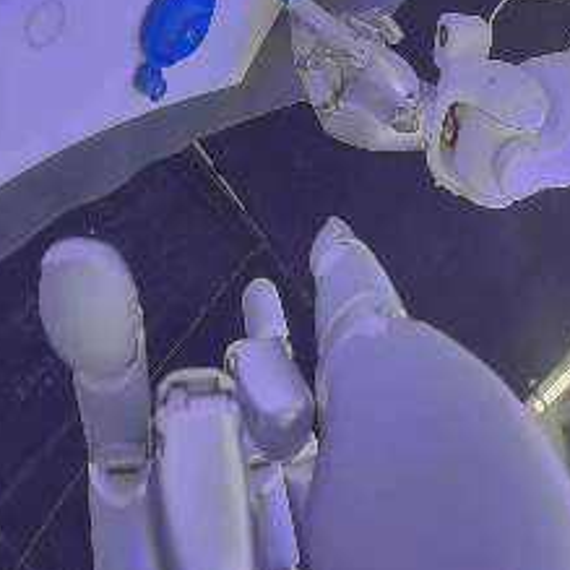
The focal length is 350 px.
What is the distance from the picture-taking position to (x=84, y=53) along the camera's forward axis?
19.5 centimetres

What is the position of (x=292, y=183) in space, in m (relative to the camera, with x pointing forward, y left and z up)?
(1.039, -0.019, 0.240)

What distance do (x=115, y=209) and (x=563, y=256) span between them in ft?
4.302

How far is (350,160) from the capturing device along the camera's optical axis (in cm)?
99.6

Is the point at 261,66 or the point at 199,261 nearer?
the point at 261,66

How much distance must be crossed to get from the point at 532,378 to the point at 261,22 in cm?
124.3

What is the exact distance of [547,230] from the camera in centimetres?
91.5

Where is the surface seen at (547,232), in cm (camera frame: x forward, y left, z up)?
(91.5, -82.1, 16.6)

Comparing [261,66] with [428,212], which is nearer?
[261,66]

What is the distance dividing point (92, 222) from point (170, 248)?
0.668 ft

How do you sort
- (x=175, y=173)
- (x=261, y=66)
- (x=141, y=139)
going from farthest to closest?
(x=175, y=173)
(x=261, y=66)
(x=141, y=139)

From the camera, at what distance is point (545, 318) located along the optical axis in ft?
3.202

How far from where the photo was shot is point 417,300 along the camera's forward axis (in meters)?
1.054

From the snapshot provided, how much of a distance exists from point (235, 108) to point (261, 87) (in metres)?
0.048

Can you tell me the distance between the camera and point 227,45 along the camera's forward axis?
0.330m

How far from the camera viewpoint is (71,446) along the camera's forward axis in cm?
63.7

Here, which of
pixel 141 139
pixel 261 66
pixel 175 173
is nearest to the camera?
pixel 141 139

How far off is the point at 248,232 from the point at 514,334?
90.9 cm

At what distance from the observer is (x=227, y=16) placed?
29.3 cm

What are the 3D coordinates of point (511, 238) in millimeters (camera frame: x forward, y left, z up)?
(950, -696, 141)

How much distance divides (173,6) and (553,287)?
3.997ft

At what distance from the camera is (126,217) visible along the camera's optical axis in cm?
83.2
